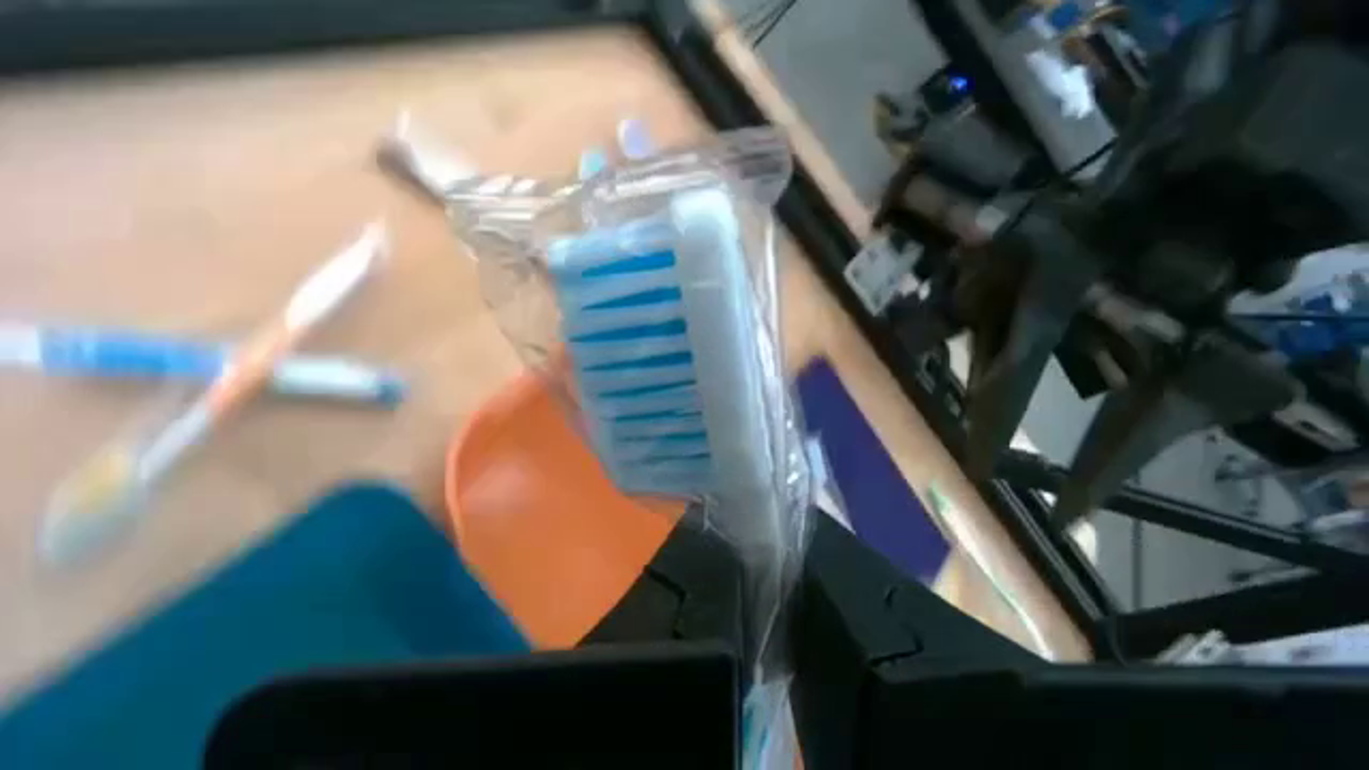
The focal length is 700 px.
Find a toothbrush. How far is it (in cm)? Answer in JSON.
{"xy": [97, 499], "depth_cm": 21.2}
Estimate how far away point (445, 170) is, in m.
0.38
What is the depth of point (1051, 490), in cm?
62.0
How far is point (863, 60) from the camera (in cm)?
350.8
